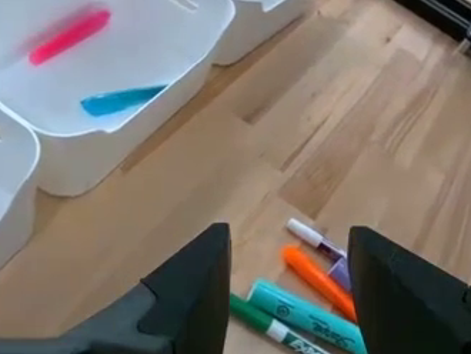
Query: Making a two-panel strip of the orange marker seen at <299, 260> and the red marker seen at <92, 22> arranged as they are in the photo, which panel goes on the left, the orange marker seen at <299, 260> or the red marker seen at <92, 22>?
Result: The red marker
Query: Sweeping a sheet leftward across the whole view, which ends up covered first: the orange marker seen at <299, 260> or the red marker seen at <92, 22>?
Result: The orange marker
